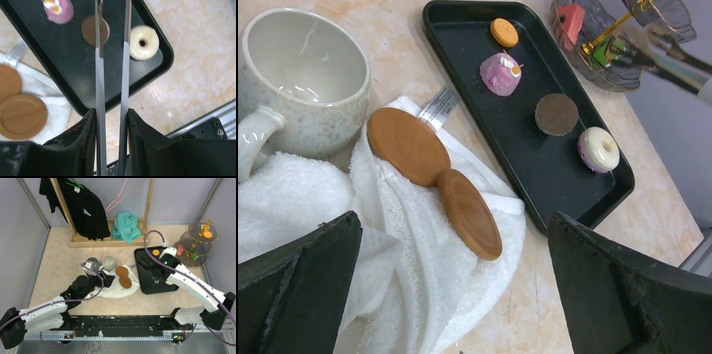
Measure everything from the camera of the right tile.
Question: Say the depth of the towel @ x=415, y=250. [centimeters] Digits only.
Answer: 19.5

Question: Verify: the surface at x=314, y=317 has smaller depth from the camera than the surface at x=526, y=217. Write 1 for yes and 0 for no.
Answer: 1

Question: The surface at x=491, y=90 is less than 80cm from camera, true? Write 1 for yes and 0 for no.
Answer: 1

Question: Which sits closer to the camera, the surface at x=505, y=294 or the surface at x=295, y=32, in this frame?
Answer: surface at x=295, y=32

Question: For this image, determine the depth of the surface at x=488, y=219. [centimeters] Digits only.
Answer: 30.9

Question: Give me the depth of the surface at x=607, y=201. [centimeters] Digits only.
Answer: 46.6

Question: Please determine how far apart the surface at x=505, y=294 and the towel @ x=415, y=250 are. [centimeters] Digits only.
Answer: 15.9

